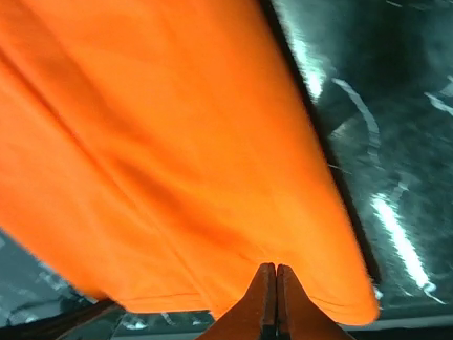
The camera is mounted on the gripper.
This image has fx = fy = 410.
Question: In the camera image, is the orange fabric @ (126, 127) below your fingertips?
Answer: no

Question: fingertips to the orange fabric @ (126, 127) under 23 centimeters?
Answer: yes

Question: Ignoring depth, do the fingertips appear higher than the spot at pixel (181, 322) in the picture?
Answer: yes

